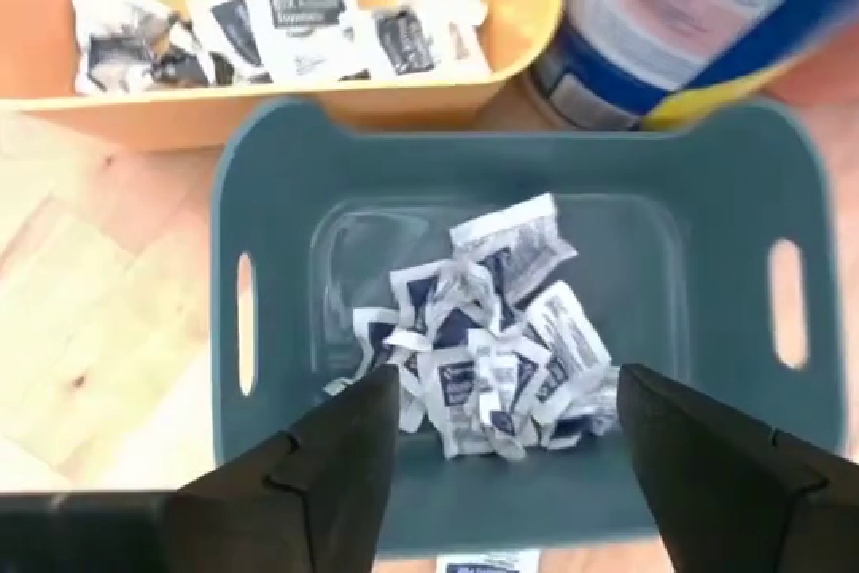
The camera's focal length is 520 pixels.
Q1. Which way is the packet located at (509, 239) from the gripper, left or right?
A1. right

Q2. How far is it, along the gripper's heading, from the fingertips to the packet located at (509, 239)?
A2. around 121 millimeters

